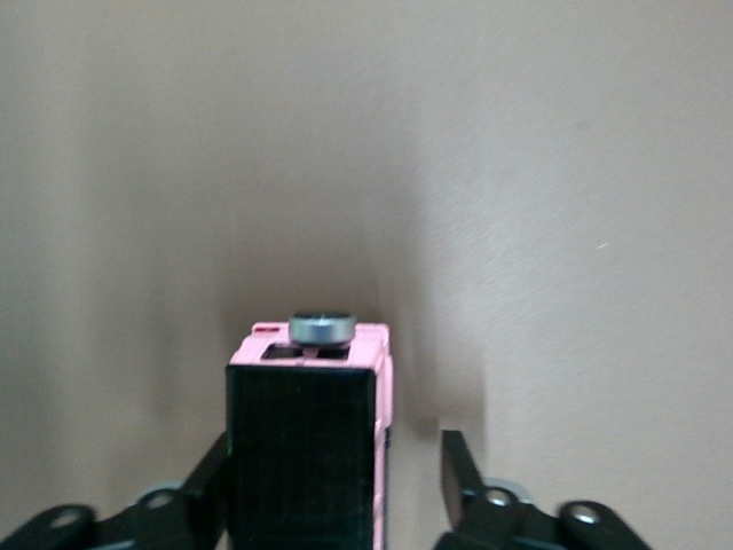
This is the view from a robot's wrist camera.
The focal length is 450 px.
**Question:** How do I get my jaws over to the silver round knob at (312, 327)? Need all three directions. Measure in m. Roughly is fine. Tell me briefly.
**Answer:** Approximately 0.01 meters to the left, 0.05 meters up and 0.04 meters back.

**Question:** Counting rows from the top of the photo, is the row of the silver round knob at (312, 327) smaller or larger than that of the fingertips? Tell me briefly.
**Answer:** The row number is smaller for the silver round knob at (312, 327).

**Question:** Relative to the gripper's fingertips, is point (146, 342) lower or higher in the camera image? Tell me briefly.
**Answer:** Point (146, 342) is higher in the camera image.

